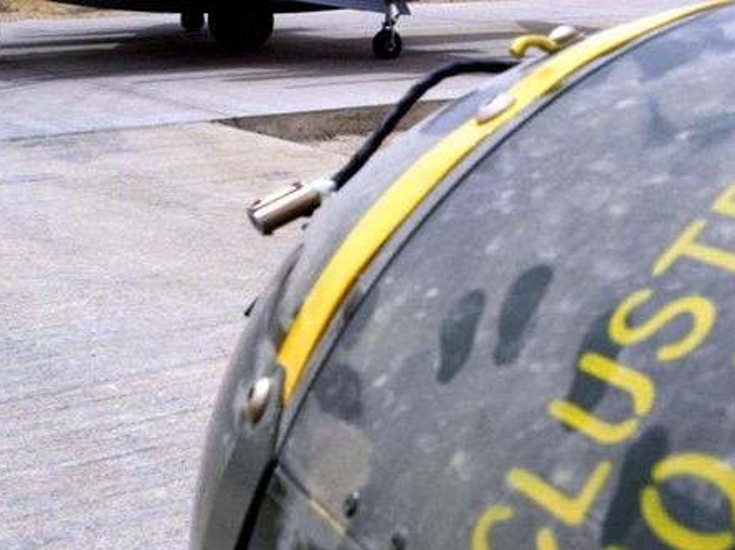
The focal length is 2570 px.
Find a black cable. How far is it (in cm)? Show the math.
Pixel: (408, 104)
Edge pixels: (331, 175), (514, 60)
Size in the image = √((514 - 331)² + (175 - 60)²) = 216 px
Physical size ≈ 13.0 cm
Depth = focal length · physical size / size in the image = 2570 · 13.0 / 216 = 154.7 cm
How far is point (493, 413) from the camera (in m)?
1.204
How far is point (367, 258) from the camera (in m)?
1.345
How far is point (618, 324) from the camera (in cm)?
118.2
